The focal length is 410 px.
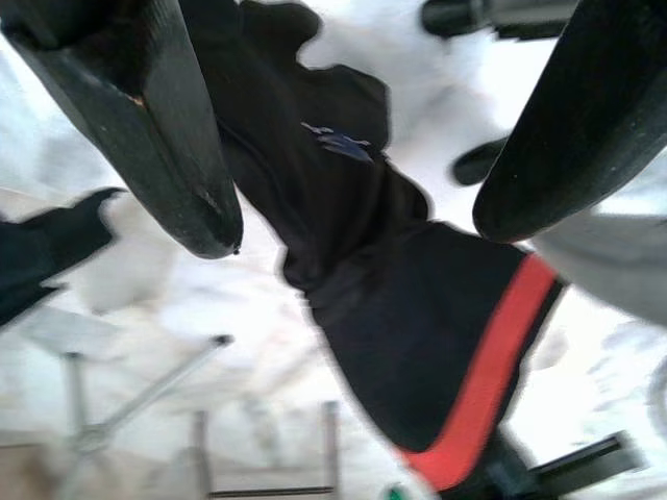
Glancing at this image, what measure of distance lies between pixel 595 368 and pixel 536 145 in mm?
1259

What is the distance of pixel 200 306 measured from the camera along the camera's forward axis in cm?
102.3

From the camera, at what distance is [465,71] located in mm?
772

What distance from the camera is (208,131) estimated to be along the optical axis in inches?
3.01

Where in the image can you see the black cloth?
(354,239)

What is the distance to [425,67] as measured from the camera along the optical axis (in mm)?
773

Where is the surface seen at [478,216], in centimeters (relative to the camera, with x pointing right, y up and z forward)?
(3.7, 1.0, 10.5)

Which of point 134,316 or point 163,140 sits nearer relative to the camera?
point 163,140

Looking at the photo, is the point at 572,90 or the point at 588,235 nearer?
the point at 572,90

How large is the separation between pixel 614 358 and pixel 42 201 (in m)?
1.46

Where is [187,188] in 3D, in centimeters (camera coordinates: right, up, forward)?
(-2.5, 1.1, 7.0)

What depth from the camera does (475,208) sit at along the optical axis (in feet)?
0.35

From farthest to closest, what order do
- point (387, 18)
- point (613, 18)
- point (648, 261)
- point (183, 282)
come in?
point (183, 282) > point (387, 18) > point (648, 261) > point (613, 18)

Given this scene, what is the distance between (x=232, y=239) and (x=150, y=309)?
1.03 metres

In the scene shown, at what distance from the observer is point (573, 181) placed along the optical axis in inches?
2.96

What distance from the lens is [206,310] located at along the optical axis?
103.0cm

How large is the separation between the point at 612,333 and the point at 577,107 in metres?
1.21

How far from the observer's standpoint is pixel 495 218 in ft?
0.32
